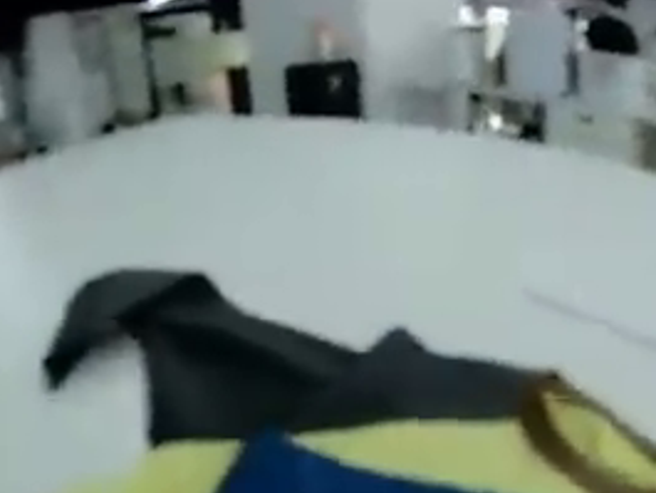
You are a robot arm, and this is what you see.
<question>Which is nearer to the camera, would you say: point (x=491, y=476) or point (x=246, y=16)?</question>
<answer>Point (x=491, y=476), by the look of it.</answer>
<question>camera to point (x=139, y=110) distance pls</question>
<answer>About 589.5 cm from the camera.</answer>
<question>Please determine how far apart point (x=246, y=16) and point (x=149, y=357) are.</question>
<answer>They're about 317.8 cm apart.</answer>
<question>Guess how far point (x=615, y=214) is from the lens.</question>
<answer>About 59.4 cm.</answer>
